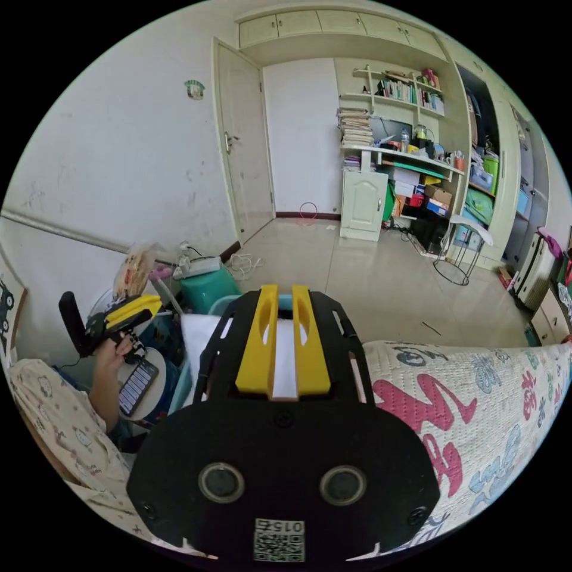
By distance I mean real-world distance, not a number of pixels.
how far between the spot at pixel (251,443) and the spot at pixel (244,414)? 1.0 cm.
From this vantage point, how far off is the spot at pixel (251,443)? 3.8 cm.
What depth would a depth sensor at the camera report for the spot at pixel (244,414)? 4.6 cm.
